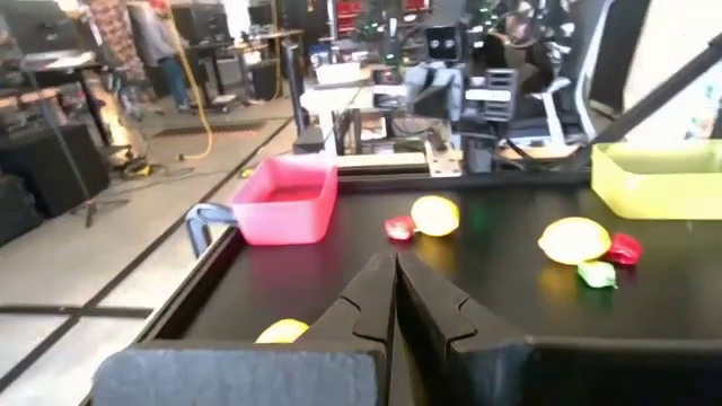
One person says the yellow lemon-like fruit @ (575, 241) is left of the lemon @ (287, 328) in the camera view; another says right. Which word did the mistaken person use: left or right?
Left

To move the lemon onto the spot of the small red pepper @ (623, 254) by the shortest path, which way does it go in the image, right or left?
Right

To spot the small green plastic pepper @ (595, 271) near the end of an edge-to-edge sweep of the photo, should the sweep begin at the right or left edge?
Left

